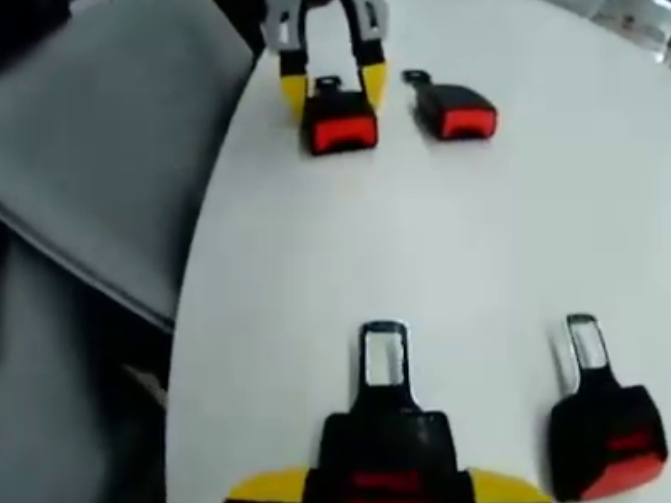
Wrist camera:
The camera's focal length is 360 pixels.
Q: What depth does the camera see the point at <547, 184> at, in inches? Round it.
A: 9 inches
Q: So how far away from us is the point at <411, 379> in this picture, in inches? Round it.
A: 6 inches
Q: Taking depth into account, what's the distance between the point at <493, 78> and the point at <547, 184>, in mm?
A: 214 millimeters
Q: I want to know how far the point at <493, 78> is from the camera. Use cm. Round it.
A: 36 centimeters
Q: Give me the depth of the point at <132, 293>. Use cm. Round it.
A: 18 centimeters
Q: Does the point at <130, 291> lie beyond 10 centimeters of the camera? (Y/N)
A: Y
